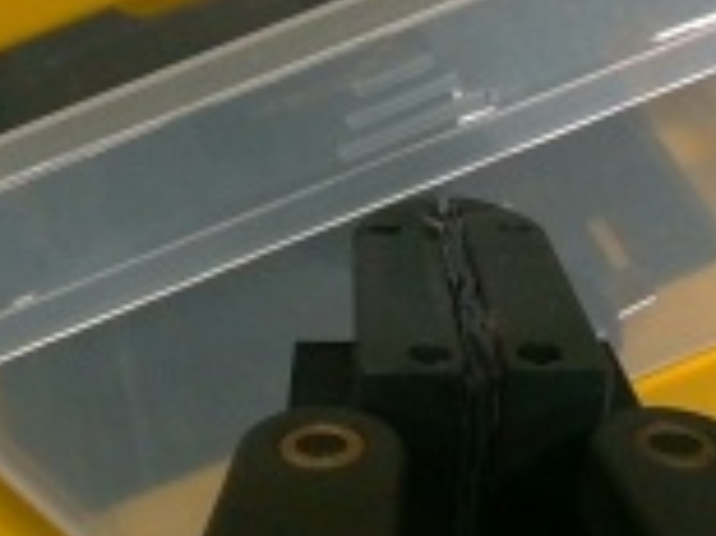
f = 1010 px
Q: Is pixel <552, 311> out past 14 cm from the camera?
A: No.
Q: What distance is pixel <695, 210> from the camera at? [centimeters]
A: 14 cm.
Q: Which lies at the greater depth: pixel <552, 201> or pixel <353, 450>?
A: Pixel <552, 201>.
